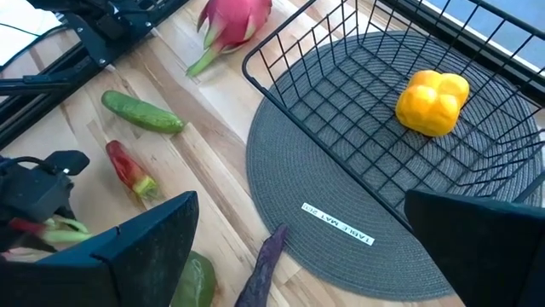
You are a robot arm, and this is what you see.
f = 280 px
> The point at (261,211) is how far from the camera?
about 0.379 m
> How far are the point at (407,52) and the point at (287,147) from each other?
about 0.230 m
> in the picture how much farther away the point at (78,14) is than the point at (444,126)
about 0.132 m
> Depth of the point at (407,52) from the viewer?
about 0.409 m
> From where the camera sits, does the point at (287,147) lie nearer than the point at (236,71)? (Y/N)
Y
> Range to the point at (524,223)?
about 0.063 m
